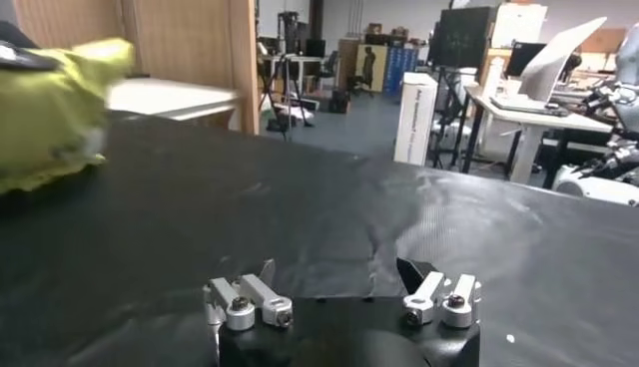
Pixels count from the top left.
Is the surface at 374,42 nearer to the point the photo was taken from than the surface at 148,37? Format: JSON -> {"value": false}
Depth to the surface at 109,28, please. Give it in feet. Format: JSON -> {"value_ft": 6.1}
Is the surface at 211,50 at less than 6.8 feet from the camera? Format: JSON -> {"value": true}
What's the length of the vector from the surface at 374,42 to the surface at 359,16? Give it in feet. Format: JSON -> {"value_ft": 1.8}
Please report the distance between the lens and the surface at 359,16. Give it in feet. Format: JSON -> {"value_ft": 19.0}
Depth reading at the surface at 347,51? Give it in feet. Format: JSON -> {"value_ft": 18.7}
